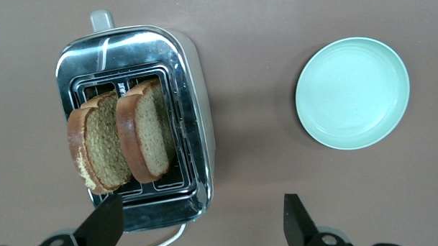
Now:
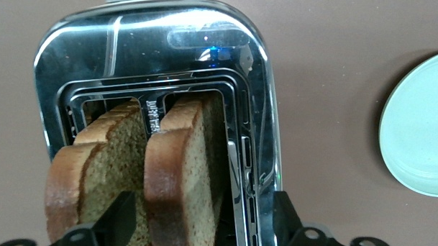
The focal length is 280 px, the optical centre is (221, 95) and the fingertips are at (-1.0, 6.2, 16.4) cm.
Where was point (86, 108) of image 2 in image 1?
[86, 92]
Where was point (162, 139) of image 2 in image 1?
[125, 98]
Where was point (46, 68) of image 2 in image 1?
[62, 70]
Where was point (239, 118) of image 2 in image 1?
[171, 89]
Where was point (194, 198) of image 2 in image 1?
[145, 131]
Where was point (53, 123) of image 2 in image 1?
[67, 101]
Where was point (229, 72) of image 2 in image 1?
[161, 63]
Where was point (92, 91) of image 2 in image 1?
[88, 81]
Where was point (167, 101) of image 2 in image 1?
[130, 83]
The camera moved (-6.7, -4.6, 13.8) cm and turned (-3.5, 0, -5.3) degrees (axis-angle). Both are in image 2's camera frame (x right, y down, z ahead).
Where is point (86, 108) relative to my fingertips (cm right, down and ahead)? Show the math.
Same point in image 1: (86, 92)
Lens distortion: small
Corrected for the turn = (86, 92) rotated by (3.5, 0, 5.3) degrees = (87, 62)
Shift in y = 62 - 108 = -46 px
Pixels from centre = 62 - 95 = -33 px
Depth = (focal length * move down - pixels from centre * move ahead) / shift = (280 * (-4.6) - (-33) * 13.8) / (-46) = (-1288 - (-455.4)) / (-46) = -832.6 / (-46) = 18.1 cm
Right of the camera = (x - centre x) * depth / focal length = (86 - 221) * 18.1 / 280 = -8.7 cm
Down from the camera = (y - centre y) * depth / focal length = (108 - 95) * 18.1 / 280 = 0.8 cm
From the fingertips = (right, down, depth) - fingertips = (-8.7, 0.8, 18.1) - (-1.0, 6.2, 16.4) = (-7.7, -5.4, 1.7) cm
Between the fingers? no
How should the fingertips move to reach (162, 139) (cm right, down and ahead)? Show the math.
Same point in image 1: (125, 98)
Lens distortion: small
Corrected for the turn = (125, 98) rotated by (3.5, 0, 5.3) degrees = (126, 72)
Shift in y = 72 - 139 = -67 px
Pixels from centre = 72 - 95 = -23 px
Depth = (focal length * move down - pixels from centre * move ahead) / shift = (280 * (-4.6) - (-23) * 13.8) / (-67) = (-1288 - (-317.4)) / (-67) = -970.6 / (-67) = 14.5 cm
Right of the camera = (x - centre x) * depth / focal length = (162 - 221) * 14.5 / 280 = -3.1 cm
Down from the camera = (y - centre y) * depth / focal length = (139 - 95) * 14.5 / 280 = 2.3 cm
From the fingertips = (right, down, depth) - fingertips = (-3.1, 2.3, 14.5) - (-1.0, 6.2, 16.4) = (-2.1, -3.9, -1.9) cm
Between the fingers? no
